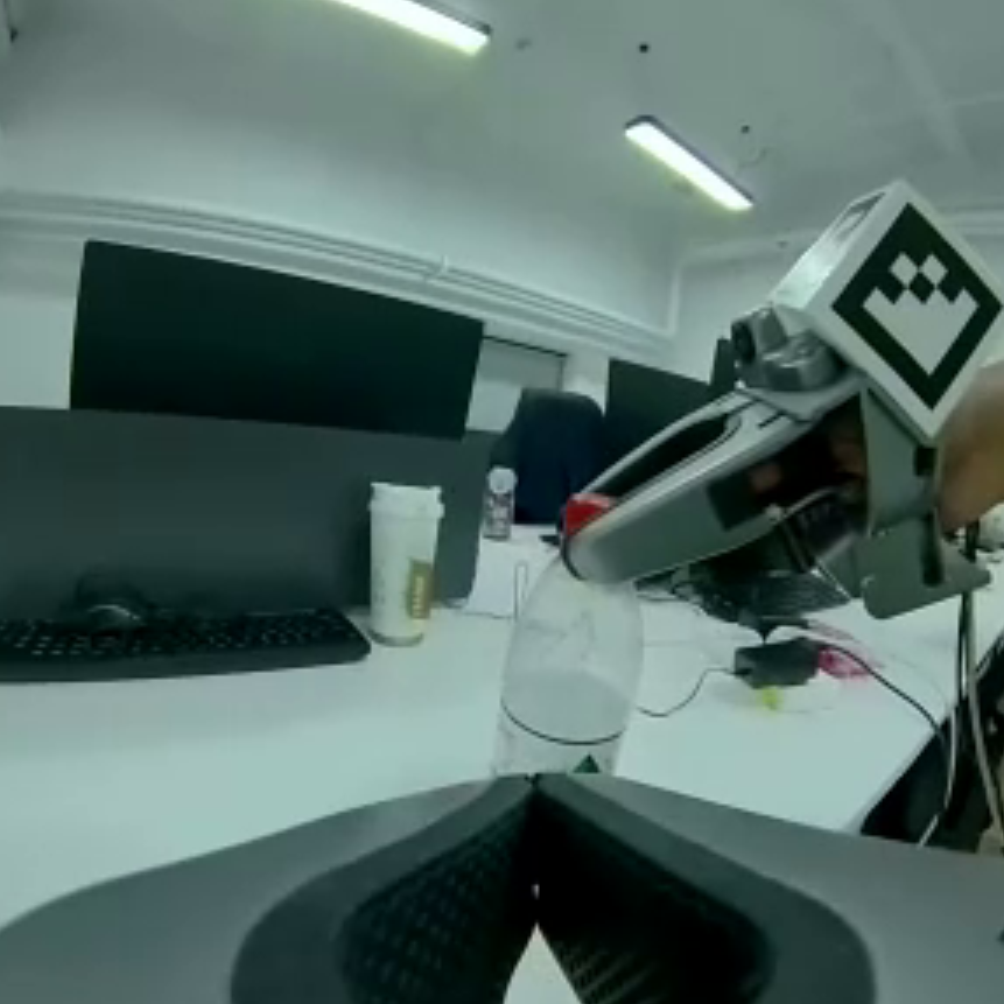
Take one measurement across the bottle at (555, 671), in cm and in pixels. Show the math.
True span ≈ 6.3 cm
Edges: (510, 663), (637, 686)
Apparent span = √((637 − 510)² + (686 − 663)²) = 129 px
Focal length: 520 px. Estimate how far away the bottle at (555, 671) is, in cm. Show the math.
Depth = focal length × true span ÷ apparent span = 520 × 6.3 ÷ 129 = 25.4 cm
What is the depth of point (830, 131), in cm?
278.3
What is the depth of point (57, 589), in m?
0.479
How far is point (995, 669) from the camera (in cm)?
64.3
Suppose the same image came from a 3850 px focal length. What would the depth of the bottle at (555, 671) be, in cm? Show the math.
Depth = focal length × true span ÷ apparent span = 3850 × 6.3 ÷ 129 = 188.0 cm
